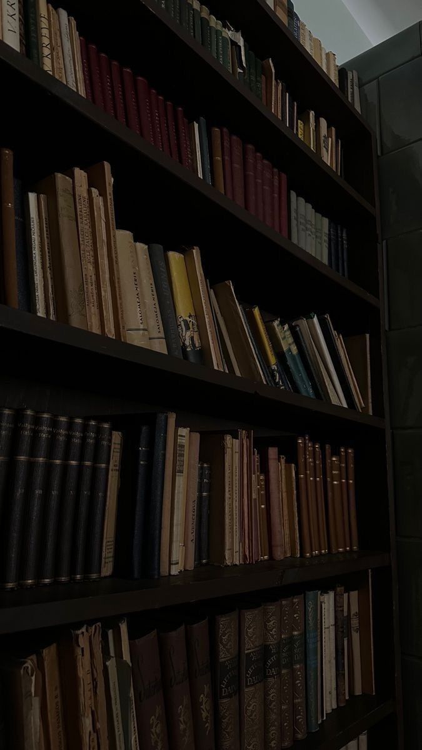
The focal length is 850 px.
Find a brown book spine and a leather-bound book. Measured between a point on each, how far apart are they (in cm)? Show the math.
Brown book spine: at (303, 499), depth ~ 182.9 cm
Leather-bound book: at (34, 500), depth ~ 131.6 cm
Offset in the image plane ~ 48.0 cm
Depth offset = 182.9 - 131.6 = 51.3 cm
Total distance = sqrt(offset in the image plane**2 + depth offset**2) = sqrt(48.0**2 + 51.3**2) = 70.3 cm
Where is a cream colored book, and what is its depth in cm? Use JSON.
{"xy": [101, 261], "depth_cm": 140.2}
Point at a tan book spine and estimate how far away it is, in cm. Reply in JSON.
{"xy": [167, 495], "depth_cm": 148.9}
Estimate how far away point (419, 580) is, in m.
2.016
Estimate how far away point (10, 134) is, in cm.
142.7
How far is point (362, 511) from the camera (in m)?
2.054
